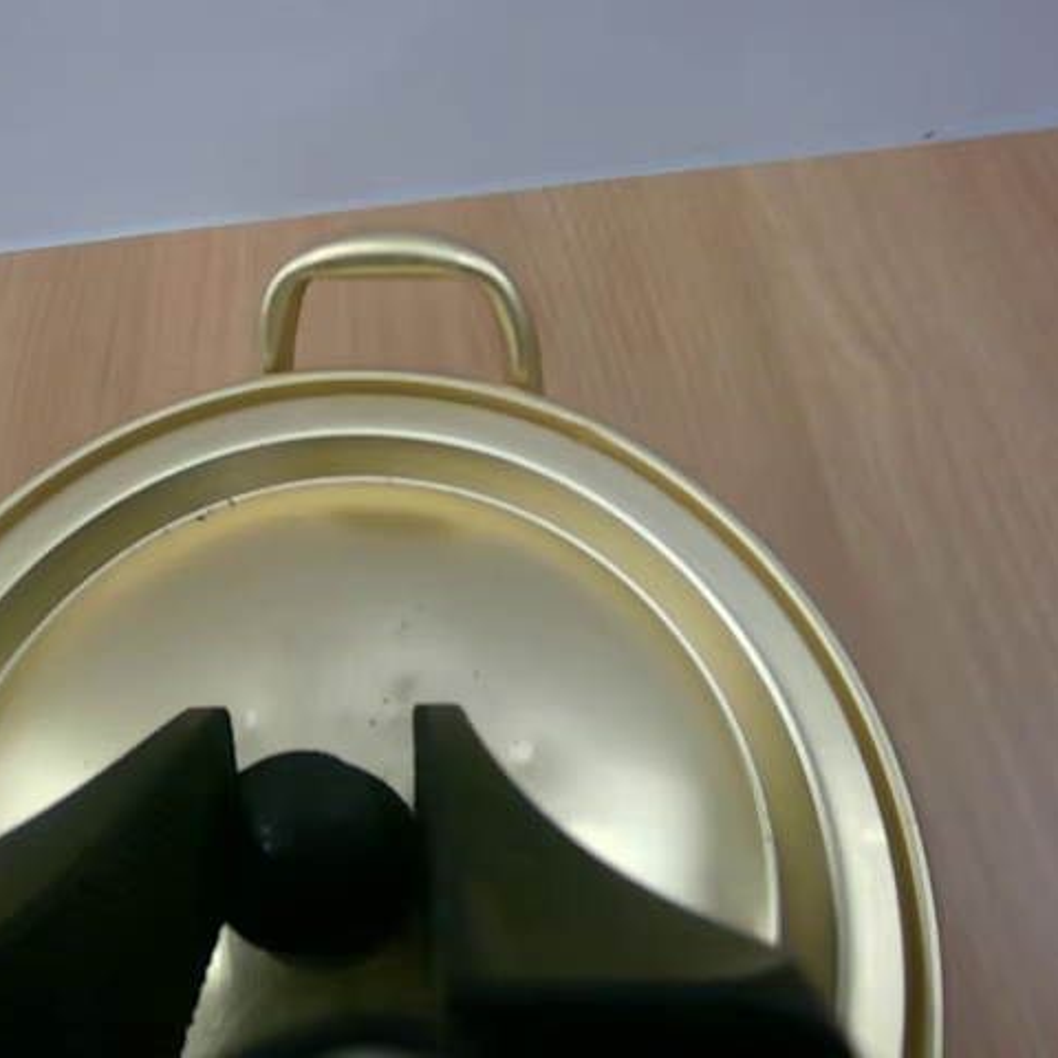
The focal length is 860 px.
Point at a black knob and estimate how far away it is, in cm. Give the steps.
Position in the image: (325, 847)
Endpoints: (314, 958), (333, 756)
Size in pixels = √((333 − 314)² + (958 − 756)²) = 203 px
True size ≈ 2.5 cm
Distance = focal length × true size / size in pixels = 860 × 2.5 / 203 = 10.6 cm
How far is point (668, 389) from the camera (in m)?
0.24
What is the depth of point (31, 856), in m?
0.08
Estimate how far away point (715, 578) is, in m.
0.13
